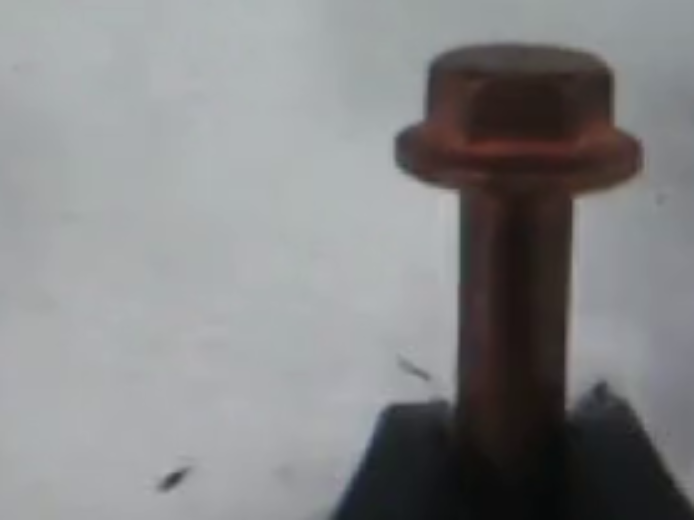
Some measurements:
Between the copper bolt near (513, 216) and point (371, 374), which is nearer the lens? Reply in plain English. The copper bolt near (513, 216) is closest.
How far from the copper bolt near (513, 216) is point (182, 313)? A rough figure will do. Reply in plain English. My estimate is 3in.
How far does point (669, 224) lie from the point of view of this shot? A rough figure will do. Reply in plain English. Around 6in.
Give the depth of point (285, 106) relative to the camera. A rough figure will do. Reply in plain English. The depth is 6in.
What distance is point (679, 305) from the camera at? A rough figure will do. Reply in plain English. Looks like 6in.
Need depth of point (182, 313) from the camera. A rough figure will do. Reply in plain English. I'd estimate 6in.
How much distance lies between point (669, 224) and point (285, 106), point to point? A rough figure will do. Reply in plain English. Looks like 2in.
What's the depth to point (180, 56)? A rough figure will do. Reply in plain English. Its depth is about 6in.
